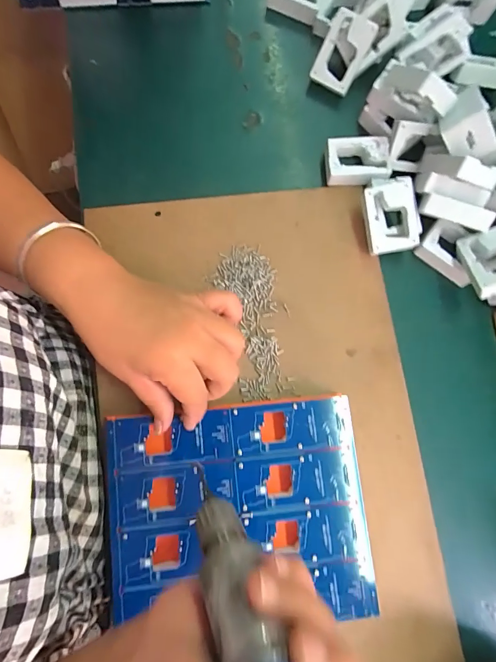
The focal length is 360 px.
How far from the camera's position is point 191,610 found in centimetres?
17.2

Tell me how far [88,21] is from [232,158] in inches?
8.82

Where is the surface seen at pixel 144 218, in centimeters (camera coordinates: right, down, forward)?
(-9.5, -10.2, 33.4)

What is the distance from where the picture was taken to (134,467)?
0.874 feet

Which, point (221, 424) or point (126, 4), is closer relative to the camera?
point (221, 424)

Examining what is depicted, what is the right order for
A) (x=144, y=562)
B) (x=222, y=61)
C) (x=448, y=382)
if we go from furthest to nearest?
(x=222, y=61) → (x=448, y=382) → (x=144, y=562)

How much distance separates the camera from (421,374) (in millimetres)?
364

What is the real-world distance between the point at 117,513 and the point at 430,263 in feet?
1.12

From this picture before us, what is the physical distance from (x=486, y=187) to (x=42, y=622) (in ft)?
1.41

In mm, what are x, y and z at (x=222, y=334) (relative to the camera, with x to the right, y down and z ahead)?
(-18, 3, 256)

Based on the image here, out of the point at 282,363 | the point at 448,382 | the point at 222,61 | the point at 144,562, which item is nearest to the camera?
the point at 144,562

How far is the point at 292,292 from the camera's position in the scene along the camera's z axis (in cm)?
33.2

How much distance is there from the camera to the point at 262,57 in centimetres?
38.4

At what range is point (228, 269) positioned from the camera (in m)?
0.33

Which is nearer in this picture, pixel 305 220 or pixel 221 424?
pixel 221 424

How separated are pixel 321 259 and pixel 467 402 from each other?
0.632 ft

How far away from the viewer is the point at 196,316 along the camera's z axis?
24.8 cm

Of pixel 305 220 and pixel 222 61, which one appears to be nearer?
pixel 305 220

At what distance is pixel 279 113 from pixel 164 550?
40.3 centimetres

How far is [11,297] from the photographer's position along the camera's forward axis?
0.21 m

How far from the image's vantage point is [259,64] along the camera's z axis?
1.255 ft

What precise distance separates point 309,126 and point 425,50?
12.1 centimetres

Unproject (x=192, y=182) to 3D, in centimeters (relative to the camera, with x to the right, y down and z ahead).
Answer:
(-5.6, -14.5, 36.7)
